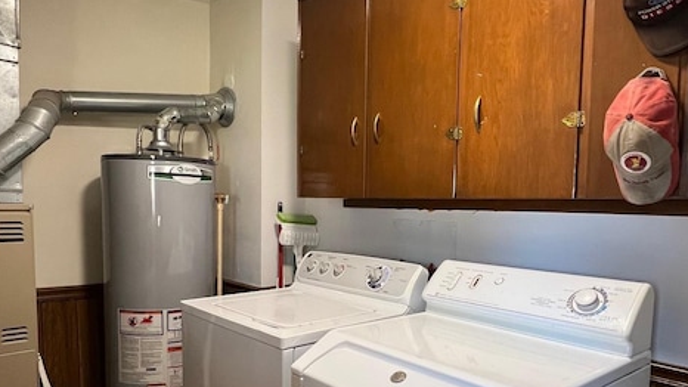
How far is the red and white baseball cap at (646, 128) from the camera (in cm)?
114.6
